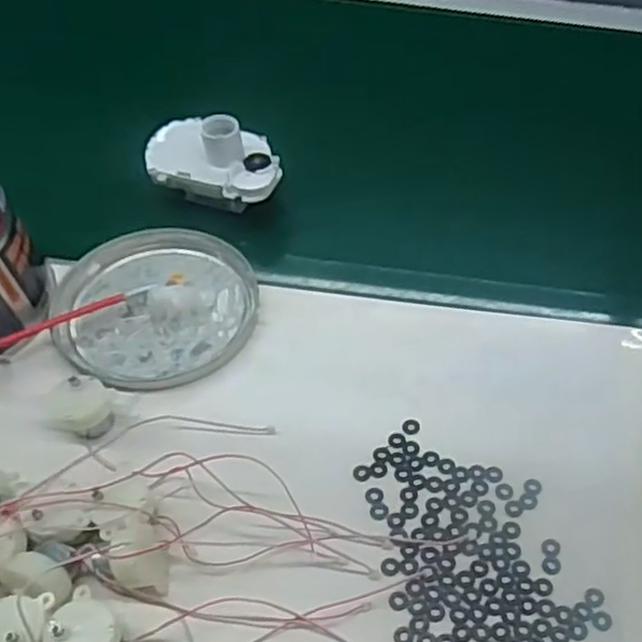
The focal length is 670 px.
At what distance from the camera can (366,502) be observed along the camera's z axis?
1.249ft

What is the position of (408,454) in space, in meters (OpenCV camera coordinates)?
(0.054, 0.083, 0.400)

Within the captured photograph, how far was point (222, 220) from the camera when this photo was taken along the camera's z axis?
1.009m

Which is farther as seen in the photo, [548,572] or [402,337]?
[402,337]

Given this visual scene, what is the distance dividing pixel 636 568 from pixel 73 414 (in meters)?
0.336

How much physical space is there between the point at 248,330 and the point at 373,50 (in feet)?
1.901

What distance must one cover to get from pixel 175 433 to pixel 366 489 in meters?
0.122

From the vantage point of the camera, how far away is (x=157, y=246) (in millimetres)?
537

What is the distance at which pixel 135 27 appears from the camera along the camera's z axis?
94.7 centimetres

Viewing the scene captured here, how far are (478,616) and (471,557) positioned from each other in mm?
34

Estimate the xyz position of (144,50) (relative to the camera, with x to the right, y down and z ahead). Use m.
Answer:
(-0.197, -0.308, 0.959)

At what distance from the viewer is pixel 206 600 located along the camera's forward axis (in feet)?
1.161

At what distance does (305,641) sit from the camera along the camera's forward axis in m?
0.328

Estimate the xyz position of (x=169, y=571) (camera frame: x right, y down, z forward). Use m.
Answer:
(-0.082, 0.140, 0.369)

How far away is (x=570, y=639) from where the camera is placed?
31.1 cm

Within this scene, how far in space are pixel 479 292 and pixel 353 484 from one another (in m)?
0.180

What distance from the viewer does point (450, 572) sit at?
1.136ft

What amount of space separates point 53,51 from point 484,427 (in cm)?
77.1

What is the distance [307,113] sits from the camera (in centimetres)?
98.7

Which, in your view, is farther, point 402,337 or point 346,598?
point 402,337
